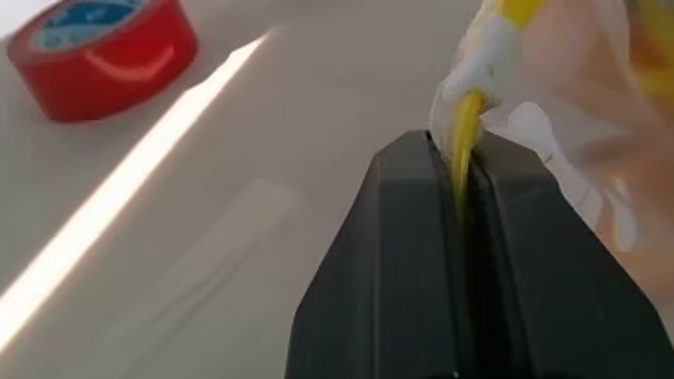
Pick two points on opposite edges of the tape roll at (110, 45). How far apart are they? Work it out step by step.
Physical span ~ 10.6 cm
Opposite edges: (29, 86), (182, 10)
Span in pixels = sqrt((182 - 29)**2 + (86 - 10)**2) = 171 px
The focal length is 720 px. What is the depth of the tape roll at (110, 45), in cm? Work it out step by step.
Depth = focal length * physical span / span in pixels = 720 * 10.6 / 171 = 44.6 cm
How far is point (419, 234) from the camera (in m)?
0.070
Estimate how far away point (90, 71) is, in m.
0.433
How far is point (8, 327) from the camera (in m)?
0.313
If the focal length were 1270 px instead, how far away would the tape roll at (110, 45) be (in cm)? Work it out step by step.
Depth = focal length * physical span / span in pixels = 1270 * 10.6 / 171 = 78.7 cm
